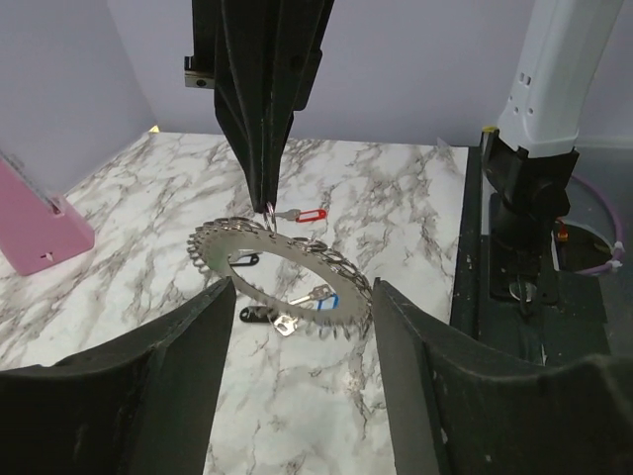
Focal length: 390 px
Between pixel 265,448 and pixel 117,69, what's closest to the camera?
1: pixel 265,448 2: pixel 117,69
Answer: 1
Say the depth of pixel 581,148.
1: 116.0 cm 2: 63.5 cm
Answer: 2
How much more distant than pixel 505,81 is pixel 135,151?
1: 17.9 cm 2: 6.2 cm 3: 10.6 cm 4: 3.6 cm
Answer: 1
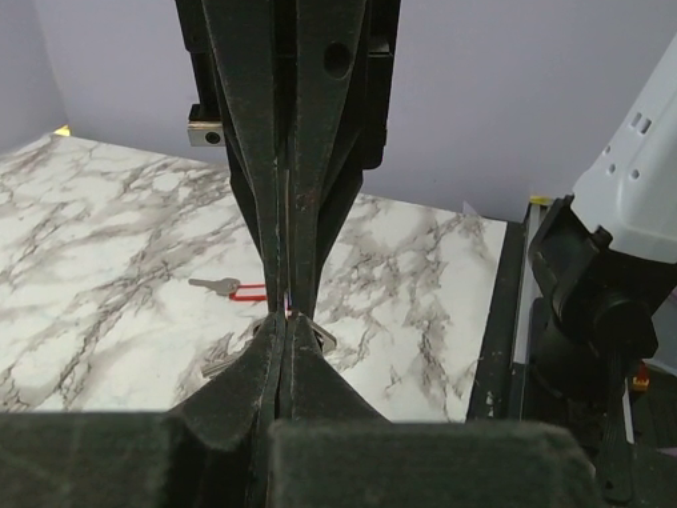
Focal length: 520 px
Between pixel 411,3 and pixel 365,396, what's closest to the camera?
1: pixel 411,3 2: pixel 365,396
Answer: 2
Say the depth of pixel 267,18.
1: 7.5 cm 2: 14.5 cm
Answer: 2
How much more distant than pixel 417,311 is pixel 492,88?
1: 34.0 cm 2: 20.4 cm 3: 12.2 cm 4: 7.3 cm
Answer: 3
